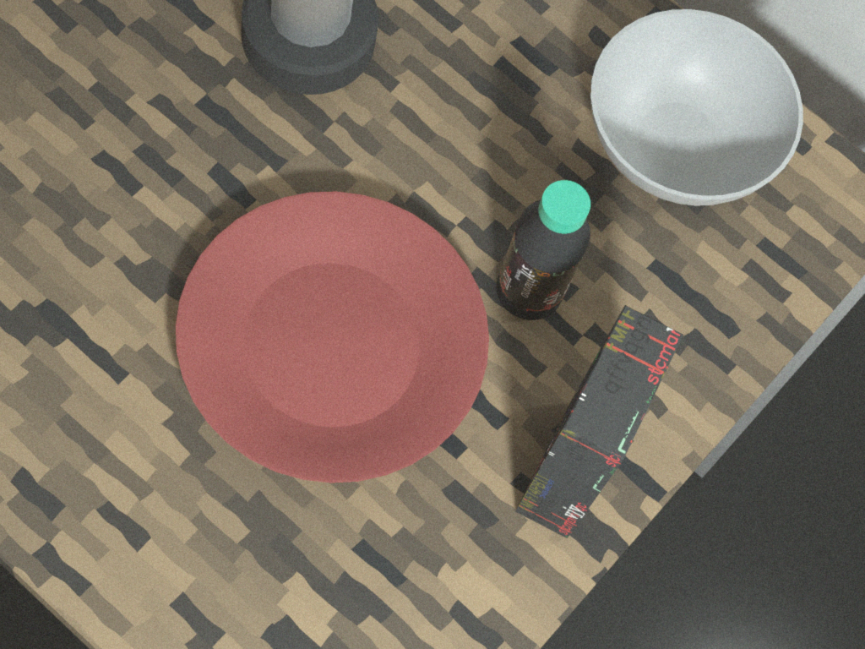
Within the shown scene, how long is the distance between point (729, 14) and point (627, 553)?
826mm

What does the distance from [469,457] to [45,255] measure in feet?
1.021

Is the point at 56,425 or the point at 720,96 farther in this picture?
the point at 720,96

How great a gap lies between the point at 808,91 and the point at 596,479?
1.819ft

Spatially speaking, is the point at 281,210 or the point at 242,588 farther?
the point at 281,210

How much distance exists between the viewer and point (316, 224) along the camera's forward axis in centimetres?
115.7

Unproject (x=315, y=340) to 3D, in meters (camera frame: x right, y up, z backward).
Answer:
(-0.077, -0.011, -1.137)

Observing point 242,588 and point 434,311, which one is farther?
point 434,311

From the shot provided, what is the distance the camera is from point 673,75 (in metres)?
1.237

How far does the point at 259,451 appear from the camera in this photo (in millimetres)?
1086

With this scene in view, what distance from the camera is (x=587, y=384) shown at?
0.969 m

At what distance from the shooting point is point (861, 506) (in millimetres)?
2116

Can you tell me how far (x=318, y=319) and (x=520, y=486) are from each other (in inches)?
6.83

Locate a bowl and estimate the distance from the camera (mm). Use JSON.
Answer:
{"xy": [695, 106], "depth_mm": 1238}

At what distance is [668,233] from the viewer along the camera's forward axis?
1.202 metres

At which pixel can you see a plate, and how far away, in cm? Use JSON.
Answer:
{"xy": [332, 336], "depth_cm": 113.9}

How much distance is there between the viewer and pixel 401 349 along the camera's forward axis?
3.745 ft

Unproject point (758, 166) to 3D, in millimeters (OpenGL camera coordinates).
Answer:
(228, 110, -1201)

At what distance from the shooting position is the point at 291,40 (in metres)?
1.183
